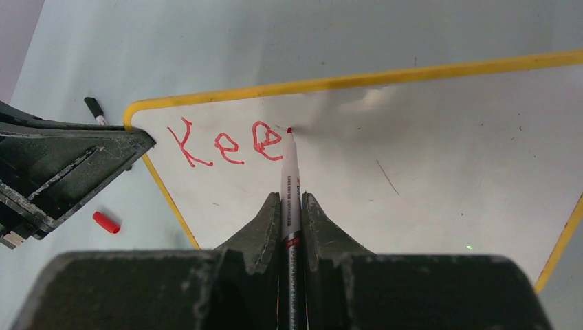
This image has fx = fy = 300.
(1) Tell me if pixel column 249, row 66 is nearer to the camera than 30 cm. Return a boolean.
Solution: False
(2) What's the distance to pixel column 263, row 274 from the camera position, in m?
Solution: 0.062 m.
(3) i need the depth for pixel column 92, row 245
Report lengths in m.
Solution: 0.402 m.
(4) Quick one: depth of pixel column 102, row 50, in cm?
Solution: 46.3 cm.
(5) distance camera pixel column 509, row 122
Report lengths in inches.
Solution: 6.4 in.
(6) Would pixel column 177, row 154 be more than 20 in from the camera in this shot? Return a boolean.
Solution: False
